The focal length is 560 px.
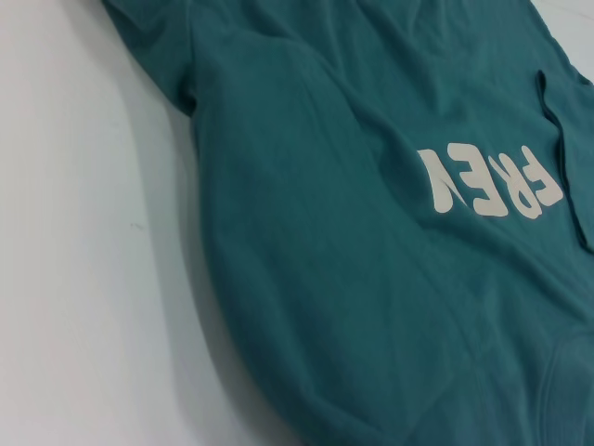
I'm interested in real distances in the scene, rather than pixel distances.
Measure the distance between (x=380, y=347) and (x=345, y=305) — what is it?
0.023 metres

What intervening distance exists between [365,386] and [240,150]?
107mm

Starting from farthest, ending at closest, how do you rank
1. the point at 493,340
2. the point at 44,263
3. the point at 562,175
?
the point at 562,175
the point at 493,340
the point at 44,263

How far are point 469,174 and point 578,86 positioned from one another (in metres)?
0.238

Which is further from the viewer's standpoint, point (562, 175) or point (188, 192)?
point (562, 175)

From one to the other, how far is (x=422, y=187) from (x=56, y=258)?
0.187 meters

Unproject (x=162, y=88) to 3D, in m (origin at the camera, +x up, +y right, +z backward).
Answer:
(0.061, -0.056, -0.251)

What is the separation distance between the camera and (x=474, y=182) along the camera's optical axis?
358 millimetres

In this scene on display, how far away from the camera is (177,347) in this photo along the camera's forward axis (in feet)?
0.652

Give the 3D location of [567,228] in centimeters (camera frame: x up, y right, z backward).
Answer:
(-0.1, 19.1, -39.5)

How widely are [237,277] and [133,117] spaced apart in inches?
3.29

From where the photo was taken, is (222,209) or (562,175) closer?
(222,209)

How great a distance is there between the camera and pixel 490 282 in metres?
0.311

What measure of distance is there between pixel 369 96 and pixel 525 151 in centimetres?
14.9

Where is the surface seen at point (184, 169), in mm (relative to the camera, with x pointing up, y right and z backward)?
(24, -45, -239)

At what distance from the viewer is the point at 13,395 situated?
164 millimetres

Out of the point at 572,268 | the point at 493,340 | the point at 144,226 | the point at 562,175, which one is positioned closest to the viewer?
the point at 144,226

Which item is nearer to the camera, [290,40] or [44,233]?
[44,233]

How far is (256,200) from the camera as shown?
0.230m

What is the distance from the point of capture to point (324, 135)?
0.274 meters

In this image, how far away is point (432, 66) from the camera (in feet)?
1.276

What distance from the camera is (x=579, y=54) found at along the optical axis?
24.02 inches

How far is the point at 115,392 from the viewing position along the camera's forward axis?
18.0 cm
